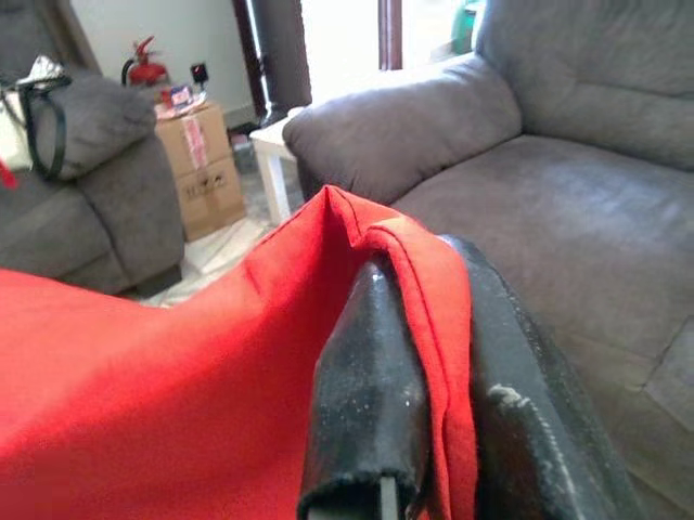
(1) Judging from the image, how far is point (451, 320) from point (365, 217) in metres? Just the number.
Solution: 0.036
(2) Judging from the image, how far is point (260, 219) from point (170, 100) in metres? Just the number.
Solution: 0.461
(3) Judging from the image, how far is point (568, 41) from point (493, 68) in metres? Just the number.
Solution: 0.162
